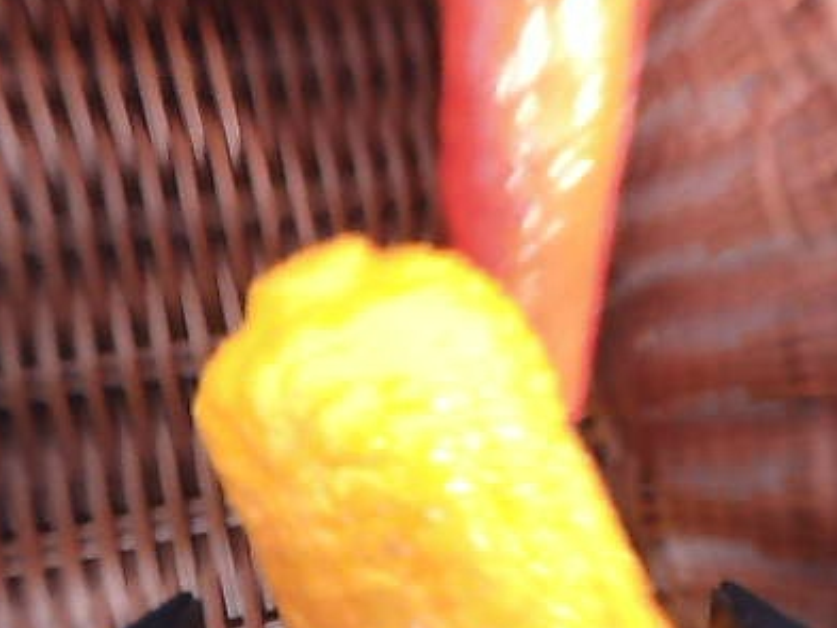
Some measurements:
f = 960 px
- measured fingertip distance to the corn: 1.1 cm.
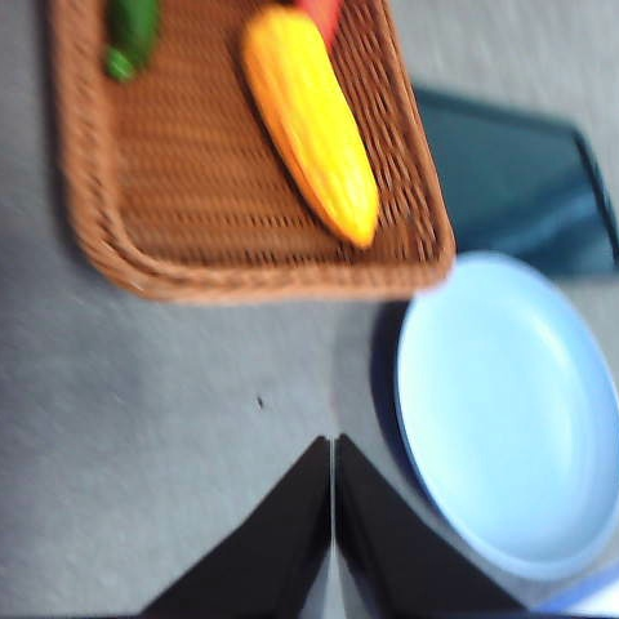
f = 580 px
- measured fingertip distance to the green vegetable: 25.6 cm.
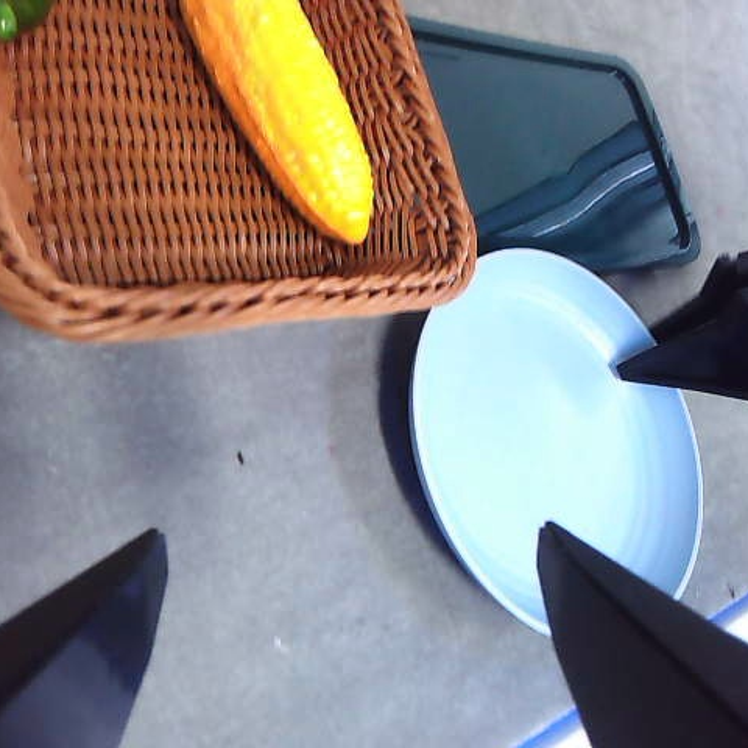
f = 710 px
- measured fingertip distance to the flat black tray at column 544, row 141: 40.6 cm.
